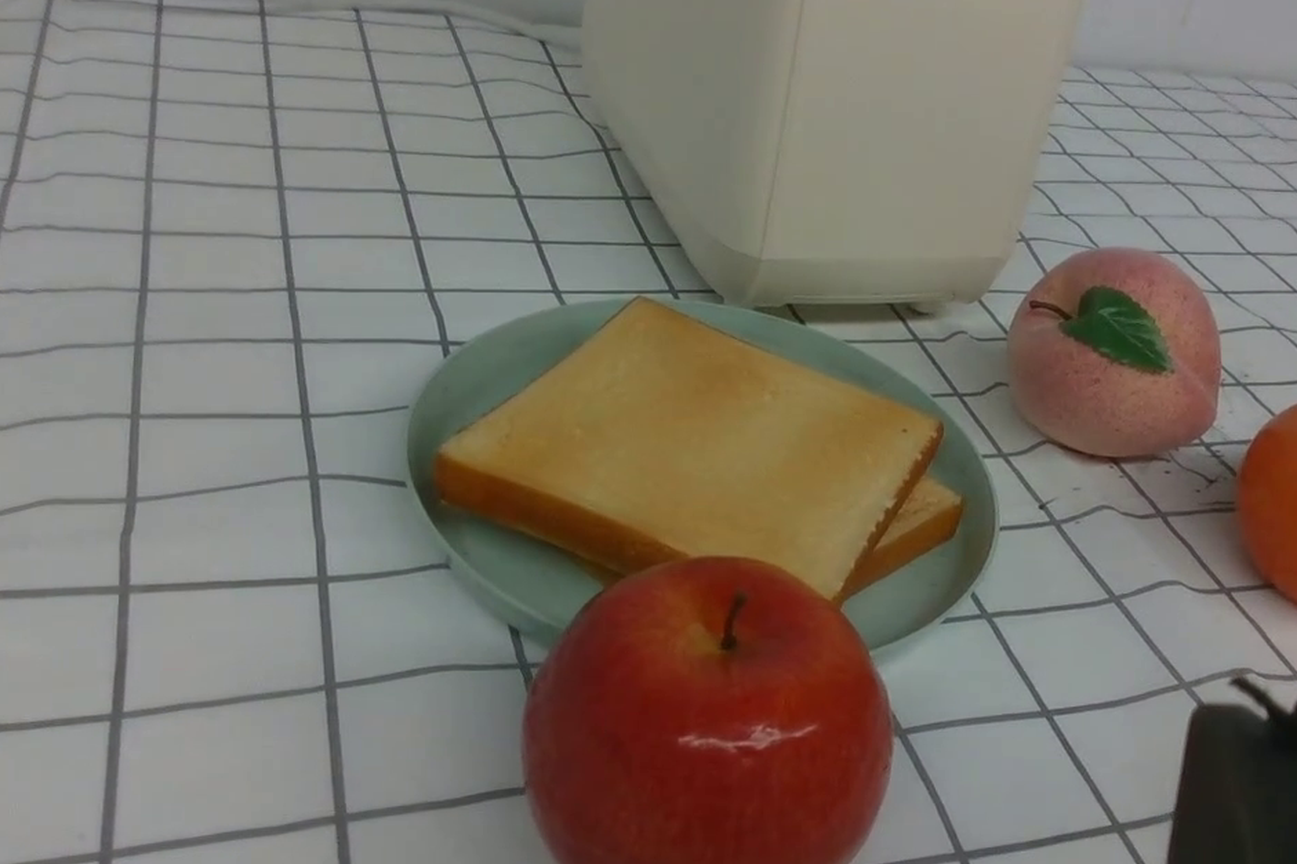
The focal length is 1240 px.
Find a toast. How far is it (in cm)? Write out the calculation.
Location: (685, 439)
Endpoints: (514, 396), (918, 556)
Span in the image = √((918 - 514)² + (556 - 396)²) = 435 px
Real span ≈ 13.4 cm
Depth = focal length × real span / span in the image = 1240 × 13.4 / 435 = 38.2 cm
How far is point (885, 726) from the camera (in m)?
0.267
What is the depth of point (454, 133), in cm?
59.5
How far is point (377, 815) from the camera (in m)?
0.290
